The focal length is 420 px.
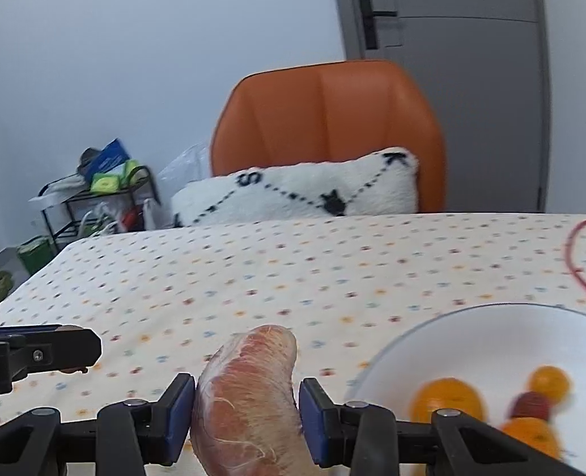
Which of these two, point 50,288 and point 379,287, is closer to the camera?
point 379,287

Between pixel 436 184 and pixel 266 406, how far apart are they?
76.7 cm

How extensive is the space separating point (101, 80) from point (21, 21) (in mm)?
666

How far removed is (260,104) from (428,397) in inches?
31.21

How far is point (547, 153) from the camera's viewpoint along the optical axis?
1.629 metres

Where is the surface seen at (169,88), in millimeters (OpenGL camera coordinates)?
(-558, 714, -1840)

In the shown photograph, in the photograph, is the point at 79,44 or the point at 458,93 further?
the point at 79,44

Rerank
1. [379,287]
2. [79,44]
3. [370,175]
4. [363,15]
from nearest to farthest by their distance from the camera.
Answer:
[379,287]
[370,175]
[363,15]
[79,44]

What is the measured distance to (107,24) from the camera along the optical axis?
1.726 m

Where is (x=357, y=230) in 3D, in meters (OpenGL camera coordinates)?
(0.070, 0.008, -0.460)

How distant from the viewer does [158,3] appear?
65.24 inches

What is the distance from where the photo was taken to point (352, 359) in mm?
277

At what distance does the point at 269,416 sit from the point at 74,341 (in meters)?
0.137

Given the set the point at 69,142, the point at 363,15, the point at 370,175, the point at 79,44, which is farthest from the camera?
the point at 69,142

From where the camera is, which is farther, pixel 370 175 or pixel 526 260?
pixel 370 175

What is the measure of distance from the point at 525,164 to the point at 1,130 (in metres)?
2.822

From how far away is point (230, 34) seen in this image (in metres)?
1.692

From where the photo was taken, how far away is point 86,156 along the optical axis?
6.496ft

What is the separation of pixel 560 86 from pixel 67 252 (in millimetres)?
1786

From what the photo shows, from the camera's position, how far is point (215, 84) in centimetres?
180.4

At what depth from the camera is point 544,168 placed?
1.667m

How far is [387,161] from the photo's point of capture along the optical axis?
2.622 feet

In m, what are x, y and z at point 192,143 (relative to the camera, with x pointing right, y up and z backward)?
(-0.467, 0.457, -1.948)
